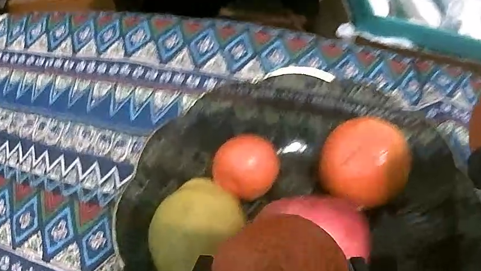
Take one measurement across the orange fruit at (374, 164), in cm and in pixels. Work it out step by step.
Real size: about 6.5 cm
Opposite edges: (324, 142), (407, 180)
Apparent size = sqrt((407 - 324)^2 + (180 - 142)^2) = 91 px
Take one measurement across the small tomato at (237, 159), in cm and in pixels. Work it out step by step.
Real size: about 4.6 cm
Opposite edges: (218, 148), (274, 181)
Apparent size = sqrt((274 - 218)^2 + (181 - 148)^2) = 65 px
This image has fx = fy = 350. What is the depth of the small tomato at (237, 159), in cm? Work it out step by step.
Depth = focal length * real size / apparent size = 350 * 4.6 / 65 = 24.8 cm
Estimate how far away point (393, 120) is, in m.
0.26
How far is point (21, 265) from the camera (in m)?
0.20
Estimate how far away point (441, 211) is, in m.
0.23
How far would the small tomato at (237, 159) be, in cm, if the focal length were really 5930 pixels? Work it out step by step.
Depth = focal length * real size / apparent size = 5930 * 4.6 / 65 = 419.7 cm
